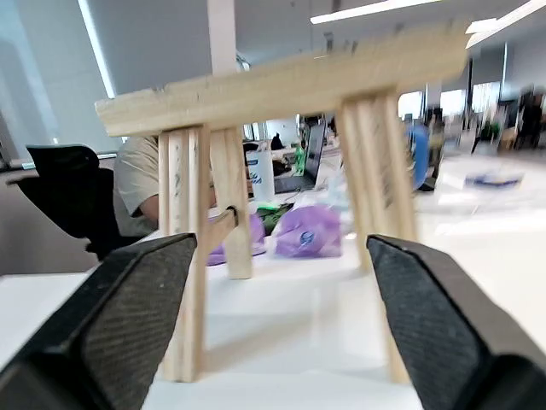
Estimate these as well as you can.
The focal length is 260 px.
Tell me how far into the scene the surface at <253, 275> sits, measured from the camera.
a: 40.6 cm b: 18.5 cm
Answer: a
The surface at <231, 273> is less than 20 cm from camera, true?
a: No b: Yes
Answer: a
How far into the scene is the surface at <352, 64>, counting from the camera?
a: 16.1 cm b: 8.0 cm
Answer: a
What's the depth of the surface at <346, 332> in this frame?
a: 103.6 cm b: 53.1 cm c: 27.3 cm d: 14.0 cm
Answer: c
the depth at the surface at <379, 132>?
a: 17.8 cm b: 8.1 cm
Answer: a
What's the camera depth reading for the surface at <134, 128>?
a: 20.9 cm b: 34.8 cm
Answer: a
Is the surface at <114, 133> nearer than 40 cm to the camera or not?
a: No b: Yes
Answer: b
